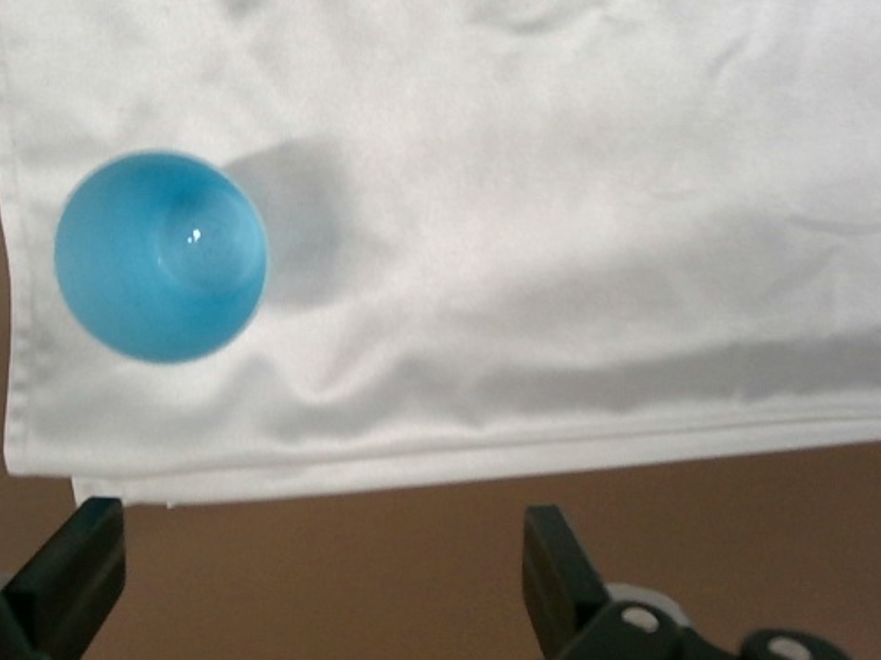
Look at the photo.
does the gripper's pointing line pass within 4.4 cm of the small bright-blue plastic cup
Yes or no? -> No
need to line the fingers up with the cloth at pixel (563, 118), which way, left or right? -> Right
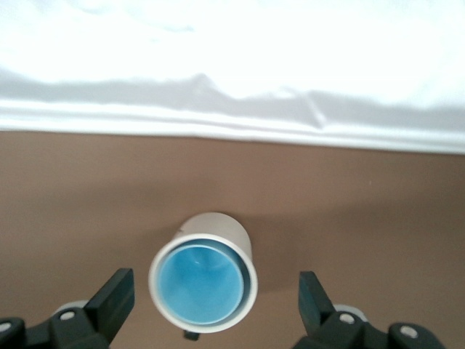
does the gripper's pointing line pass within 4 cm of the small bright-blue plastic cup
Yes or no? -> No
